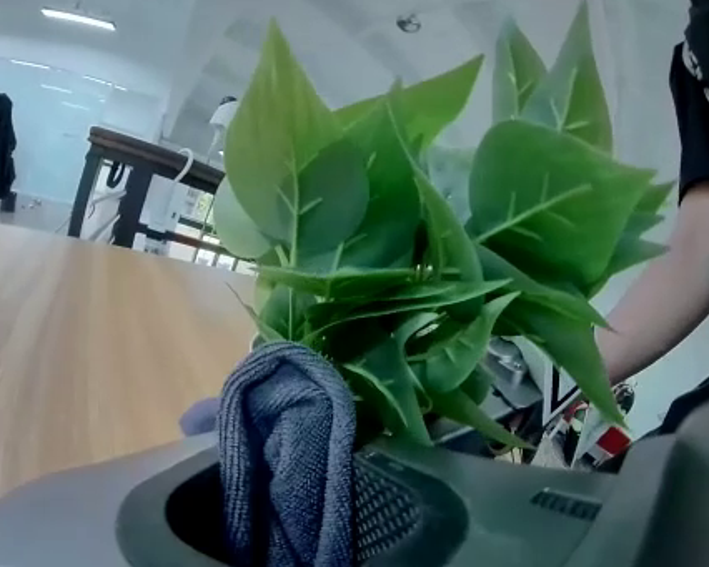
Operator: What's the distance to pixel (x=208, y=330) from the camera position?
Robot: 30.3 cm
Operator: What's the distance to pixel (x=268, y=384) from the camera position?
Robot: 7.7 cm
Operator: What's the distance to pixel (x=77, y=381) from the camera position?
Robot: 11.3 cm
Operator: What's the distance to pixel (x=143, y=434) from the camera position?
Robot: 11.8 cm
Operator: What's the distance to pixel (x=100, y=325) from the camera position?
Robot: 18.4 cm
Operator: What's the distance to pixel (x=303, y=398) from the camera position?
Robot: 7.7 cm
